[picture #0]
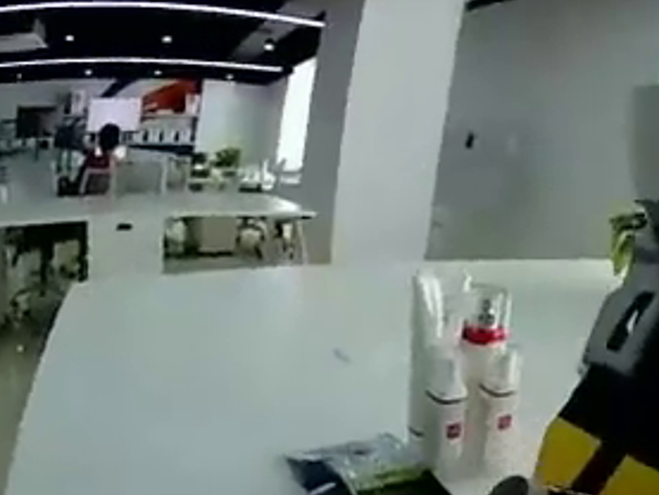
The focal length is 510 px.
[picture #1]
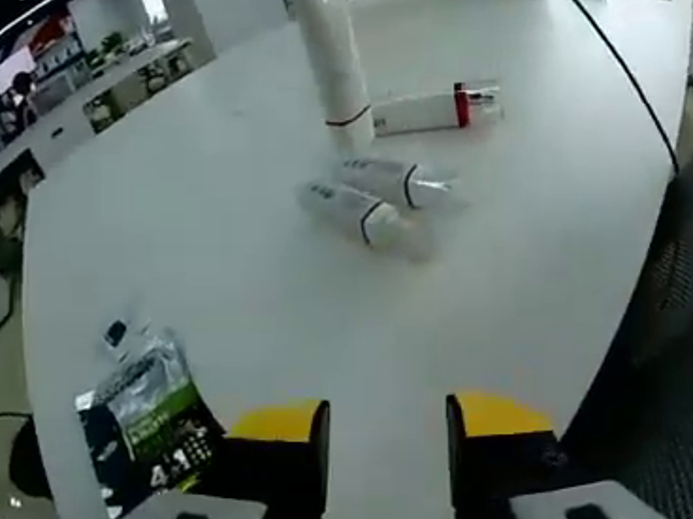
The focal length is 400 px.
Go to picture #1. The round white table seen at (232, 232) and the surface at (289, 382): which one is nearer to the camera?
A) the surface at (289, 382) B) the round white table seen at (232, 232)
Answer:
A)
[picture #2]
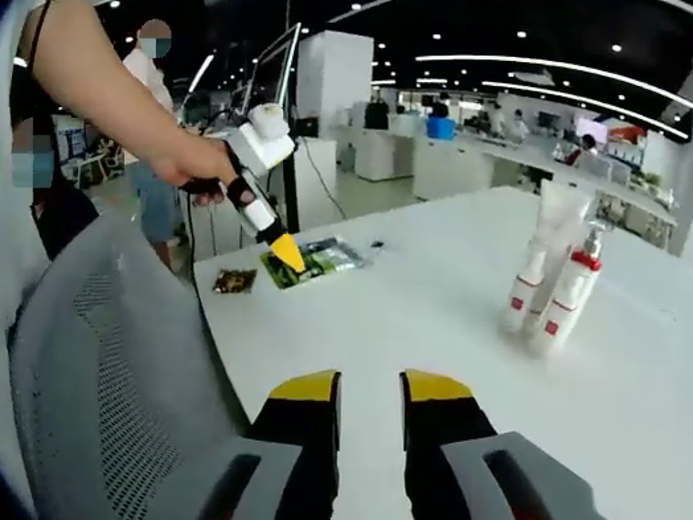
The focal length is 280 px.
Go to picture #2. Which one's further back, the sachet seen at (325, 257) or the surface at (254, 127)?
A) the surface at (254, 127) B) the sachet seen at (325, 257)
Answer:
B)
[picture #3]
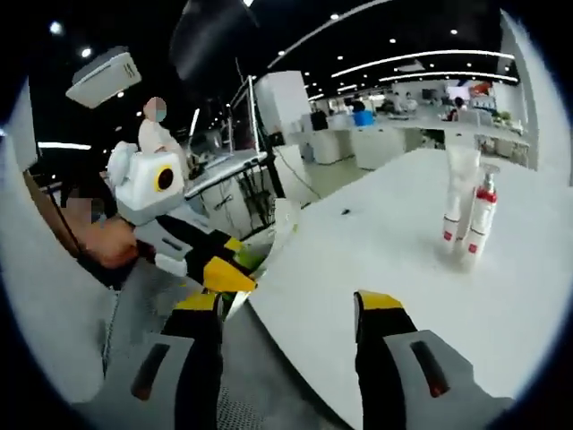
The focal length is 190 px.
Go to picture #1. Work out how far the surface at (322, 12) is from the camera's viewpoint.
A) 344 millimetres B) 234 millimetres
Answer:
B)
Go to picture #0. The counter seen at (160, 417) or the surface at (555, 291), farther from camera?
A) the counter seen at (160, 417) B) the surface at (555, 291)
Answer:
B)
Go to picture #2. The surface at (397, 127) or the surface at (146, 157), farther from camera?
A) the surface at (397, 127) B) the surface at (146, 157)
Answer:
A)
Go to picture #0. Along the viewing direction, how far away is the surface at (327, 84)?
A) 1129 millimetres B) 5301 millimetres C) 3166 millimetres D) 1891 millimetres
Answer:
C)
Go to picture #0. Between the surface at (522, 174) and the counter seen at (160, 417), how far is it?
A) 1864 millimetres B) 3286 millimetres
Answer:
B)
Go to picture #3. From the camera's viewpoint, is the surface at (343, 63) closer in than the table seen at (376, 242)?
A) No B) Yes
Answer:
A)
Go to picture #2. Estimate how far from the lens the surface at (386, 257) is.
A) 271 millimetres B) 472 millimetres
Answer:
B)
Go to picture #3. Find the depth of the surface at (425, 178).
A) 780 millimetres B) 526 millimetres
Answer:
B)
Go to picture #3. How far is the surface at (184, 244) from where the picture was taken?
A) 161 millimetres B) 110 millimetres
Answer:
A)
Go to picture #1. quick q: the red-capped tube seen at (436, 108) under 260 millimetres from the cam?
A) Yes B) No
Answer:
B)
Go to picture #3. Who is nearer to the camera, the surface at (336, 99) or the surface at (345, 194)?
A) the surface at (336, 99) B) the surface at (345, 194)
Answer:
B)
